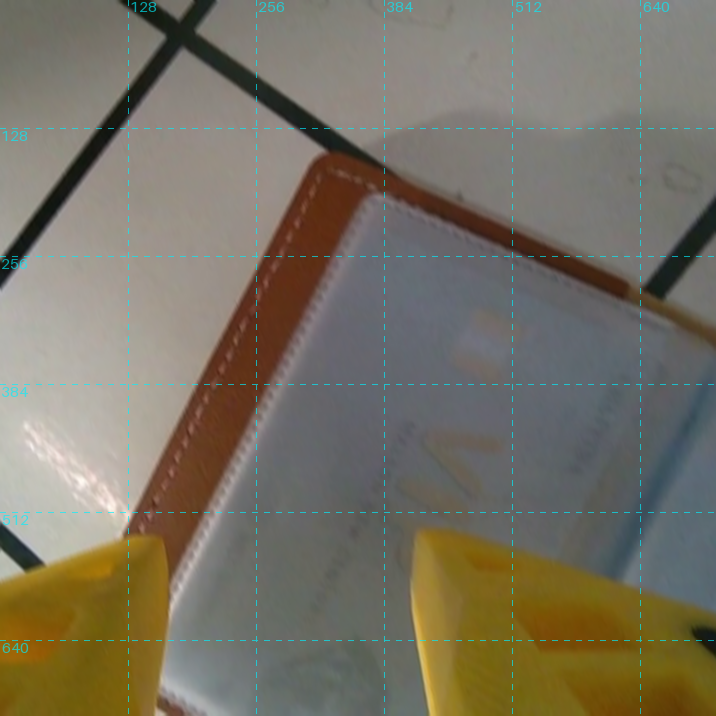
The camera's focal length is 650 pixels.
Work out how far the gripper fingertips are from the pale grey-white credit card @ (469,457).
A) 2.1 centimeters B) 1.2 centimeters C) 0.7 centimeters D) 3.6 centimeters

D

